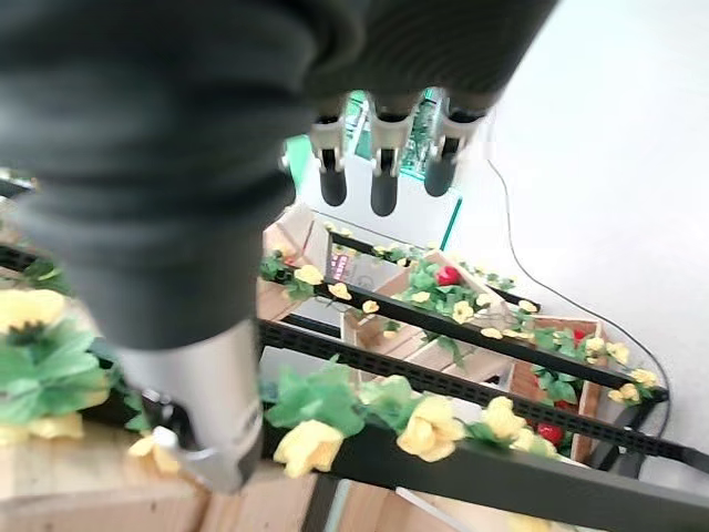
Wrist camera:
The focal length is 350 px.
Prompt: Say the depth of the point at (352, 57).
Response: About 67mm.

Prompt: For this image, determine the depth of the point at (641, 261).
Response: About 1025mm.

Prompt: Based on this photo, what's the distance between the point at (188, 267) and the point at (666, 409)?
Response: About 1149mm.

